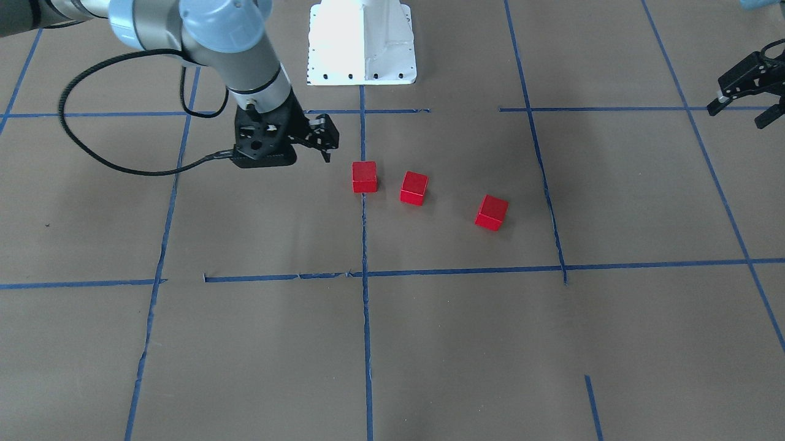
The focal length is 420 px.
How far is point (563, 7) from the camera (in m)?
1.180
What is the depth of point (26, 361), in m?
0.747
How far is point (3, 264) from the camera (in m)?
0.810
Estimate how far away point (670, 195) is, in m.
0.938
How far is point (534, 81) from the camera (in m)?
1.062
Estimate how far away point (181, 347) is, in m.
0.764
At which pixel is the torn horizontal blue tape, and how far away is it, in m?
(251, 278), 0.820 m
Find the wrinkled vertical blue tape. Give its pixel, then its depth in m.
(533, 131), 0.997 m
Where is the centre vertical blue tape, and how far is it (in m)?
(368, 353), 0.776 m
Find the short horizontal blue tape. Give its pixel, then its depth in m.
(118, 282), 0.809 m
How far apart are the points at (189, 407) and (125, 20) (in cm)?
60.0
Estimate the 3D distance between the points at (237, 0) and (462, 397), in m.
0.685
